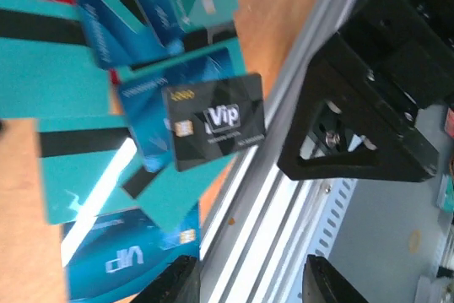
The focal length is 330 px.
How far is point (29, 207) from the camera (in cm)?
15.7
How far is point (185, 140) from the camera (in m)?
0.210
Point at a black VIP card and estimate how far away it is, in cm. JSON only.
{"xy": [216, 116], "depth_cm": 22.6}
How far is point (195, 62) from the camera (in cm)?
20.9
